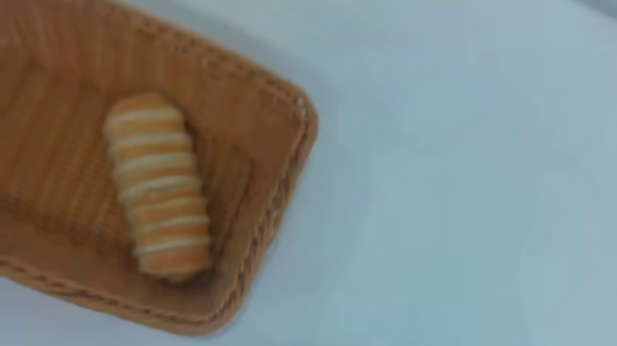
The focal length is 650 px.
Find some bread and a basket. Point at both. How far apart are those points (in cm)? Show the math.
Bread: pixel (159, 184), depth ~ 49.3 cm
Basket: pixel (265, 195), depth ~ 48.1 cm
Gap across the image ~ 8.2 cm
Depth gap = 49.3 - 48.1 = 1.2 cm
Distance = sqrt(gap across the image**2 + depth gap**2) = sqrt(8.2**2 + 1.2**2) = 8.3 cm
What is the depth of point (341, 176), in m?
0.575
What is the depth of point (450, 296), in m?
0.573
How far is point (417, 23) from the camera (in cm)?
61.1
